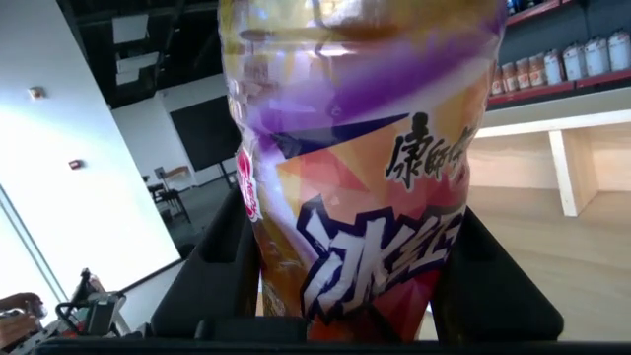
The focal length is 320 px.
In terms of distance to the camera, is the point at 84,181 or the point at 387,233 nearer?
the point at 387,233

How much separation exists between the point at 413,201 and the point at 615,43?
2141 millimetres

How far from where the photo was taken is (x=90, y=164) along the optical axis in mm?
3085

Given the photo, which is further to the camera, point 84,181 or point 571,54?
point 84,181

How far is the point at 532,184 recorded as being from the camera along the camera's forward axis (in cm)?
68.6

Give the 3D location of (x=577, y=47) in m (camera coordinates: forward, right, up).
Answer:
(1.669, 1.352, 0.680)

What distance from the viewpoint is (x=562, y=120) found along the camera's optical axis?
49.9 cm

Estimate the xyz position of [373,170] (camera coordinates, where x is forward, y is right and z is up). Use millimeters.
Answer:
(63, 11, 2)

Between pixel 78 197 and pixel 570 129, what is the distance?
3.639 m

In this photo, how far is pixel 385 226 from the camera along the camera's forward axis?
0.069 m

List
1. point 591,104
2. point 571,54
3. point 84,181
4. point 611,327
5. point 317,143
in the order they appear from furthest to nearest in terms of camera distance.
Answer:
point 84,181, point 571,54, point 591,104, point 611,327, point 317,143

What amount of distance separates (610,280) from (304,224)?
510 mm

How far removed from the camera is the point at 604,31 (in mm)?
1679

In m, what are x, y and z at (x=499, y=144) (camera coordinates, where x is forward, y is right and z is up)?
(0.707, 0.402, 0.076)

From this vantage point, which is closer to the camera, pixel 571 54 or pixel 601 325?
pixel 601 325

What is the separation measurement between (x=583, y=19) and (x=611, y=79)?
14.74 inches

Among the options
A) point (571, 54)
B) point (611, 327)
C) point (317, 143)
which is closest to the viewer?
point (317, 143)

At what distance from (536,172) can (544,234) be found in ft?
0.618

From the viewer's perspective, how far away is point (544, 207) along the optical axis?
604mm

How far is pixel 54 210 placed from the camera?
2918 millimetres

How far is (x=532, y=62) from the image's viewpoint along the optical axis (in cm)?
179.3

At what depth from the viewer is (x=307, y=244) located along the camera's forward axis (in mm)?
73
